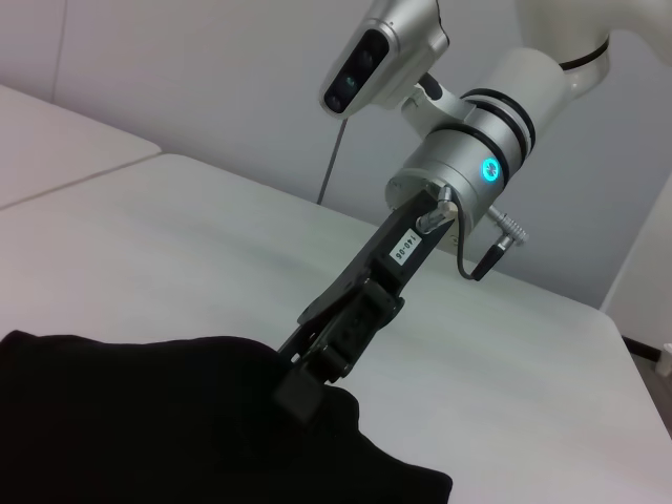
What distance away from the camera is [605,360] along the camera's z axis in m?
0.645

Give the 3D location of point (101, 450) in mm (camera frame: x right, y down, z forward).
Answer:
(-112, 97, 319)

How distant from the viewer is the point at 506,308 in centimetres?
69.1

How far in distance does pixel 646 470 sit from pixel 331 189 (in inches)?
19.39

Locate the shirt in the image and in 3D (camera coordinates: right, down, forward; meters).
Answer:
[135, 420], at (-0.102, 0.088, 0.342)

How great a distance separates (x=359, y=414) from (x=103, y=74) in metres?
0.618

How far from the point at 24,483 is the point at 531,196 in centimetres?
65.8

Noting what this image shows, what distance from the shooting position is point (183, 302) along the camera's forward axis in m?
0.491

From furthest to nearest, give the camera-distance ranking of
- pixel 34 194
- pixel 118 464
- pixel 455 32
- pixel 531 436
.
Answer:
pixel 455 32
pixel 34 194
pixel 531 436
pixel 118 464

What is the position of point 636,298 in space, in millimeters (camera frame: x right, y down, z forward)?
(977, 136, 2051)

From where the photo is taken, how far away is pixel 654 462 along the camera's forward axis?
19.30 inches

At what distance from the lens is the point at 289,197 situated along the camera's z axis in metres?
0.809

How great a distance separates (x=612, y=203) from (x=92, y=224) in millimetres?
590

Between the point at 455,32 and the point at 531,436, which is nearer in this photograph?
the point at 531,436

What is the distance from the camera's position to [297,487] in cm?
33.7

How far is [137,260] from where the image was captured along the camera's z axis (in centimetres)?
53.0

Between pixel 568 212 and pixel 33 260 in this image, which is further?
pixel 568 212

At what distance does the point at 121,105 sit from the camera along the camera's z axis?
0.849 meters
